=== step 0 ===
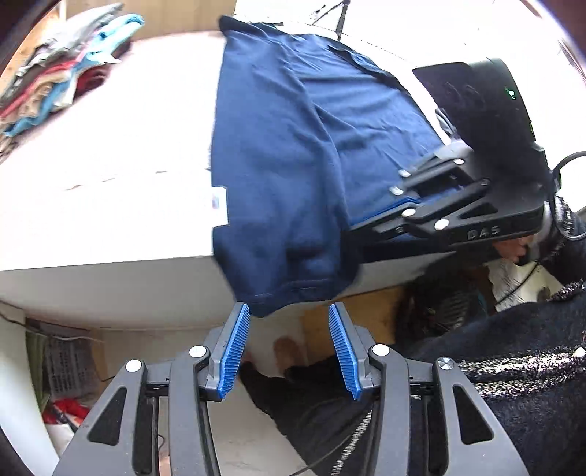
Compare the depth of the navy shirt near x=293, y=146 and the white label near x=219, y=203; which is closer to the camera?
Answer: the white label
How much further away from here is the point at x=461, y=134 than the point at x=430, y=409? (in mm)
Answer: 57 mm
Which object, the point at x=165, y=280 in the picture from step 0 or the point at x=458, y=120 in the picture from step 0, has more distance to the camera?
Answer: the point at x=165, y=280 in the picture from step 0
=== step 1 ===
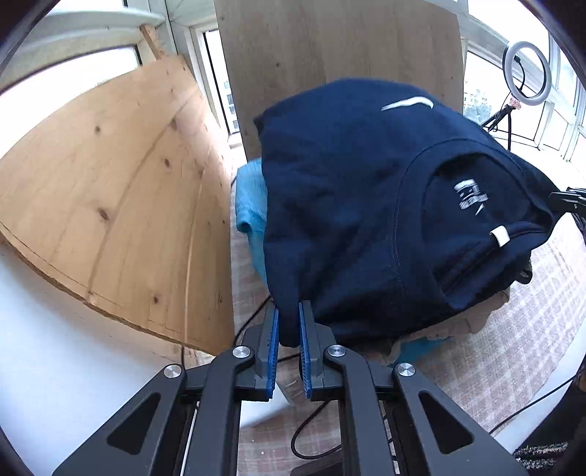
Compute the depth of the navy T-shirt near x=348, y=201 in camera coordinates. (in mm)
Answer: 139 mm
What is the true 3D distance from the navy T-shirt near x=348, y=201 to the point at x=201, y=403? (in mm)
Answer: 132 mm
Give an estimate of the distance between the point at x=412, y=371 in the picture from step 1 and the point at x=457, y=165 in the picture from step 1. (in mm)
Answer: 145 mm
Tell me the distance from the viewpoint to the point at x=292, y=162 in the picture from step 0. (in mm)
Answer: 211 mm
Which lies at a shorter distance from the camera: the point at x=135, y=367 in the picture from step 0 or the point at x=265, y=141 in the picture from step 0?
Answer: the point at x=135, y=367 in the picture from step 0
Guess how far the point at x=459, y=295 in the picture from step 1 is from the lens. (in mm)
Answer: 108 mm
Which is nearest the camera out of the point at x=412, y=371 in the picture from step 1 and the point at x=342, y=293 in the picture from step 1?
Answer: the point at x=412, y=371 in the picture from step 1
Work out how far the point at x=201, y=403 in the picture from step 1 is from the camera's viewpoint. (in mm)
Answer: 50 mm
